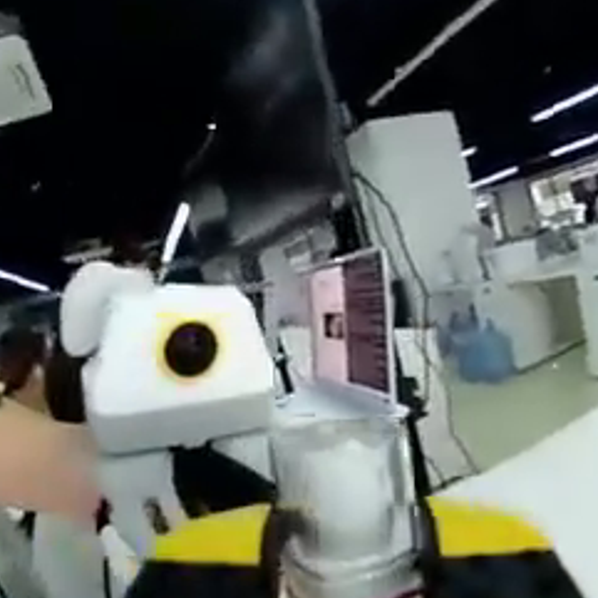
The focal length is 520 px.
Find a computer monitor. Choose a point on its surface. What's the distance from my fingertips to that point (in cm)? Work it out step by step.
Where the fingertips would meet: at (392, 487), depth: about 12.8 cm
Computer monitor: at (351, 303), depth: about 86.2 cm
Ahead = object depth - fingertip depth = 86.2 - 12.8 = 73.4 cm
Right of the fingertips: about -0.8 cm
Down from the fingertips: about -0.8 cm
Total distance = sqrt(ahead^2 + right^2 + down^2) = sqrt(73.4^2 + (-0.8)^2 + (-0.8)^2) = 73.4 cm
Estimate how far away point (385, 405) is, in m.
0.76
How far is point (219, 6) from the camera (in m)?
2.52
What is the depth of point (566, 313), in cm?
388.0
